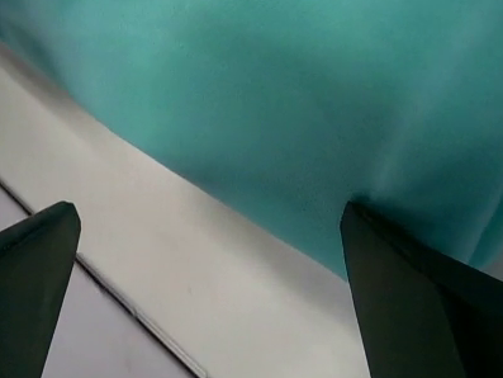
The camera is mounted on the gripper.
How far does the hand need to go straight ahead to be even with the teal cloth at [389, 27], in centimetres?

1.2

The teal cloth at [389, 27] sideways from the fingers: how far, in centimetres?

right by 4.2

